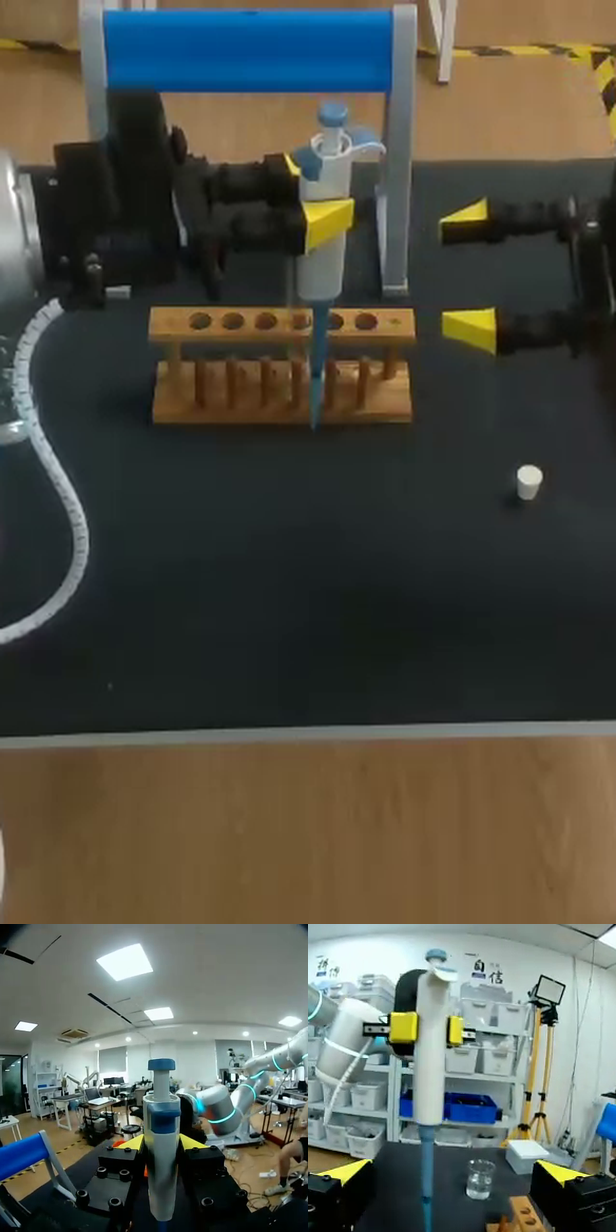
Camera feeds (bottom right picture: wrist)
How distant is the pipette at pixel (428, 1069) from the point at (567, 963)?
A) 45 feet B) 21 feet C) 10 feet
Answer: C)
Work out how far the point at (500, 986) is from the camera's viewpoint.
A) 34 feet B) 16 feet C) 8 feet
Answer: C)
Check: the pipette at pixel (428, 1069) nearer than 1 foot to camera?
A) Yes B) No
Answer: A)
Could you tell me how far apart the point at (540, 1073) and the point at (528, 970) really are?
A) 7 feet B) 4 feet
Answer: B)
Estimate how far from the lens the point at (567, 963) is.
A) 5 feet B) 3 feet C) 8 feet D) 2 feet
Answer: C)
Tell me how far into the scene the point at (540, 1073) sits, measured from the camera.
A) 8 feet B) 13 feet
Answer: A)
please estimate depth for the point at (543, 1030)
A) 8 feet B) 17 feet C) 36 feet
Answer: A)
